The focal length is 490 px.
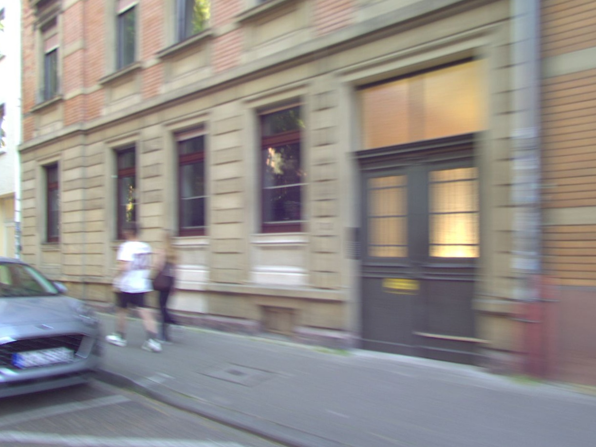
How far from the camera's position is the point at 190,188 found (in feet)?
31.9

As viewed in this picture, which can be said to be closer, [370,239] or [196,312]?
[370,239]

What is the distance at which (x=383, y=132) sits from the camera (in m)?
7.92

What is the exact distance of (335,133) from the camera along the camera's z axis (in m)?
6.79

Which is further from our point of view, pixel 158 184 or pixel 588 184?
pixel 158 184

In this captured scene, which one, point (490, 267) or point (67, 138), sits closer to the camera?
point (490, 267)

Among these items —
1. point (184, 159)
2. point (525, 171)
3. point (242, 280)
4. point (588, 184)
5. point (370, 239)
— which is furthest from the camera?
point (184, 159)

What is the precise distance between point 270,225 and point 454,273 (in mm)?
3071

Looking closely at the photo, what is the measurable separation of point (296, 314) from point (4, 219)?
40.1 feet

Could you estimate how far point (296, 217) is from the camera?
7.71 meters

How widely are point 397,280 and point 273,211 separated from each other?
250 cm

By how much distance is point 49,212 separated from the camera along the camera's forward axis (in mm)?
12656

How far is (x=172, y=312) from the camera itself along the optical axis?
7.24m

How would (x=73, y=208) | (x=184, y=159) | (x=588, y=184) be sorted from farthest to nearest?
(x=73, y=208)
(x=184, y=159)
(x=588, y=184)

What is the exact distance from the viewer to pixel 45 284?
5.82m

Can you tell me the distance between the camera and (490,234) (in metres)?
5.70

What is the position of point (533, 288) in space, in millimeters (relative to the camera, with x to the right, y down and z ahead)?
(2406, 650, 5079)

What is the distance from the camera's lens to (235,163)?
8063mm

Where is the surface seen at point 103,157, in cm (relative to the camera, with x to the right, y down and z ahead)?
(-434, -143, 1070)

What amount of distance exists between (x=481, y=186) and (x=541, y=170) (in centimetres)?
72

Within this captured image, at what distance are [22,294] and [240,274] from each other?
135 inches

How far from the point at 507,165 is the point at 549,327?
173 cm

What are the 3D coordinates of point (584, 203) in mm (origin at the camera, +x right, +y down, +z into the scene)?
(2863, -189, 5033)
